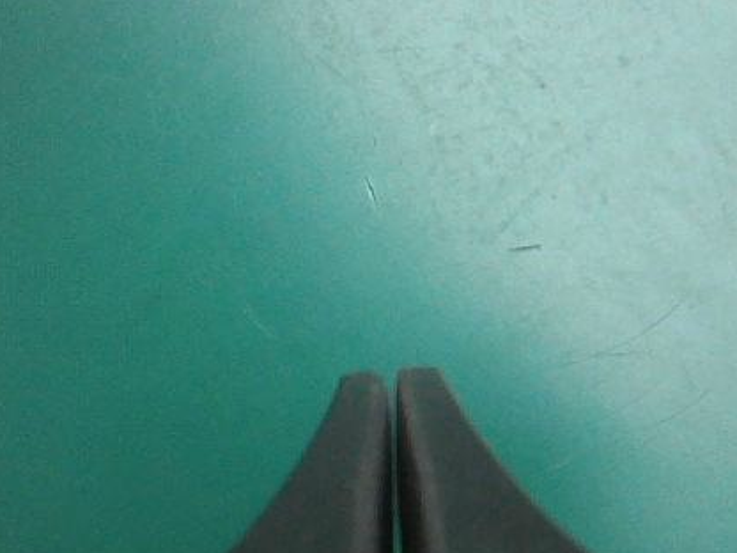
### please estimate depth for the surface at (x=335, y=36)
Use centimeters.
approx. 28.0 centimeters

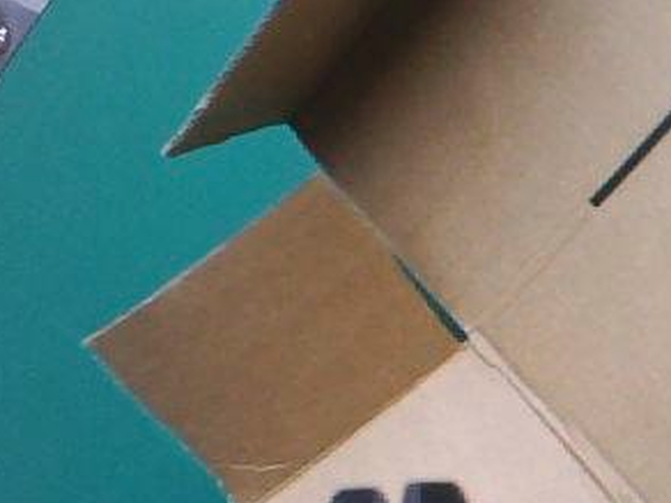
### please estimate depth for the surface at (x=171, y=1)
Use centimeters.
approx. 56.7 centimeters

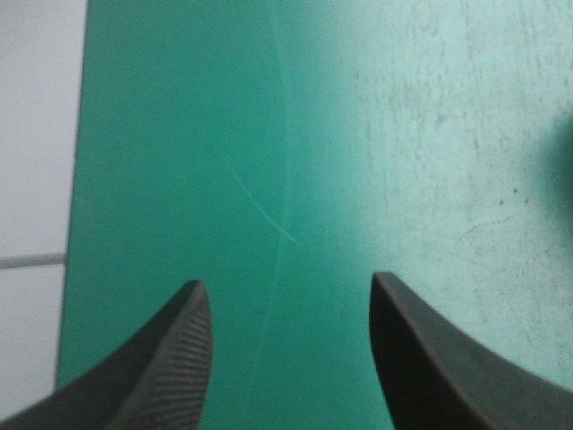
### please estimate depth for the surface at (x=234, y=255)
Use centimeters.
approx. 36.0 centimeters

